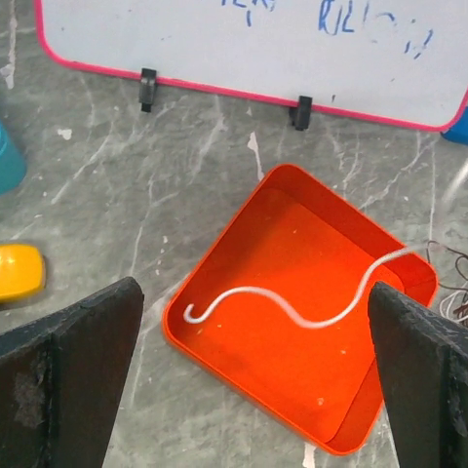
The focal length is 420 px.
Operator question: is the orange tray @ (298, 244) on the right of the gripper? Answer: yes
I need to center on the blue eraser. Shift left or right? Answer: right
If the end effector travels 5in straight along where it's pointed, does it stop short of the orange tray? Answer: yes
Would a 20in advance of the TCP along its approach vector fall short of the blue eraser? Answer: no
